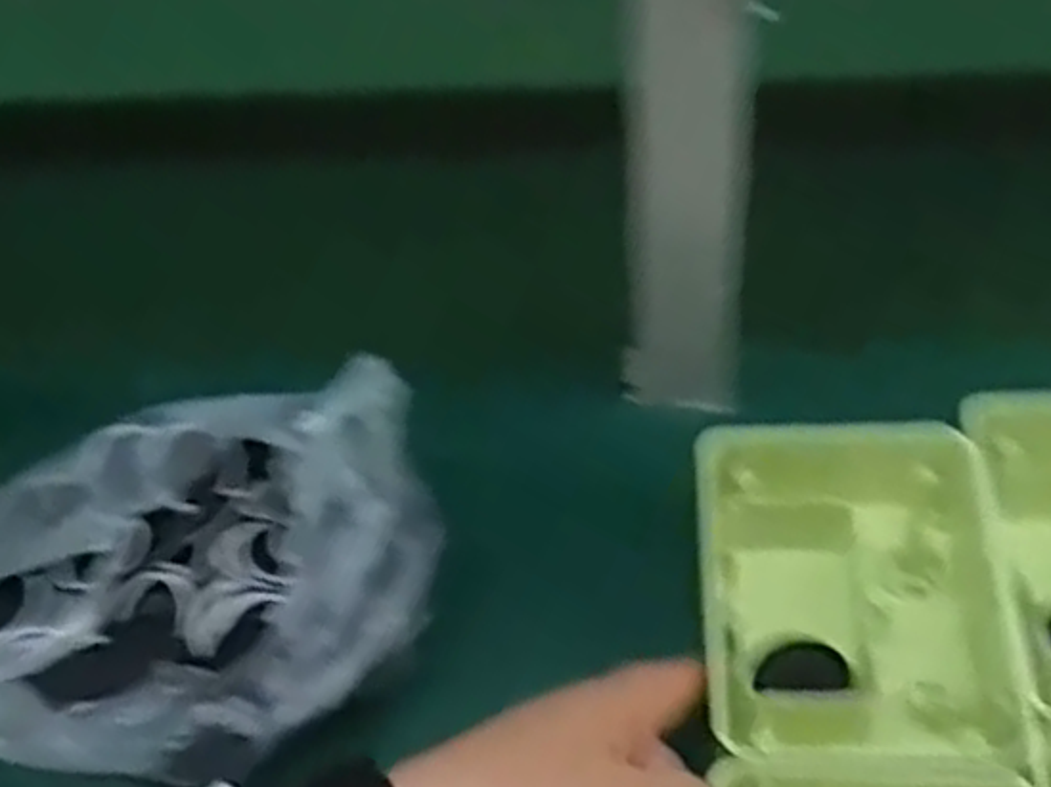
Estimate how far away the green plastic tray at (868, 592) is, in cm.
49.2
